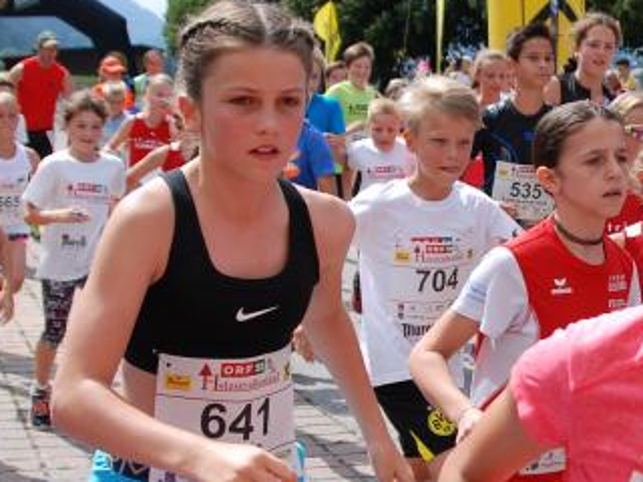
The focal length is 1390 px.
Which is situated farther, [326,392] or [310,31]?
[326,392]

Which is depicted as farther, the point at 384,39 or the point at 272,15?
the point at 384,39

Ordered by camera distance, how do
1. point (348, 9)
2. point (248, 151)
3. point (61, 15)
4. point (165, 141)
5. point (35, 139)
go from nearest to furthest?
1. point (248, 151)
2. point (165, 141)
3. point (35, 139)
4. point (61, 15)
5. point (348, 9)

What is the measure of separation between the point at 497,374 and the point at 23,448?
4356 mm

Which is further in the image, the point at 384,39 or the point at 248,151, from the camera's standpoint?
the point at 384,39

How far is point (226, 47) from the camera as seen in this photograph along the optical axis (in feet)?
10.6

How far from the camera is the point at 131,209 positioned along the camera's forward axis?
319 centimetres

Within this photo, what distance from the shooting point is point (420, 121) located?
18.1 ft

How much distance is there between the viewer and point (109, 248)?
318 cm

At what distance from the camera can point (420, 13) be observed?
175ft

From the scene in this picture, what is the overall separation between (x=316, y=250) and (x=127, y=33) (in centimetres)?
4220

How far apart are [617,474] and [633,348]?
0.19 metres

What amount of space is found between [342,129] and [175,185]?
338 inches

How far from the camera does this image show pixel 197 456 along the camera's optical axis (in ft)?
8.27

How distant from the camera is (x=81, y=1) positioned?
139 feet

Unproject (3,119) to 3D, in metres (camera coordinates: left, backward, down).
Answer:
(2.21, -10.47, -0.86)

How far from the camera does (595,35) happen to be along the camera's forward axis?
27.7 feet

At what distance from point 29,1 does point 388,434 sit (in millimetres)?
39596

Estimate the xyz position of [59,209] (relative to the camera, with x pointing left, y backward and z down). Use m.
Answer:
(1.53, -8.73, -0.18)

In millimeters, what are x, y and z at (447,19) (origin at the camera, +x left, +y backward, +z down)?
(-4898, -54404, -8662)

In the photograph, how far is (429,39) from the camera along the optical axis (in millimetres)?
55173

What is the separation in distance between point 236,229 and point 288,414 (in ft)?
1.64

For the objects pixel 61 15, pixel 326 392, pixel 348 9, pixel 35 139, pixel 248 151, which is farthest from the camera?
pixel 348 9
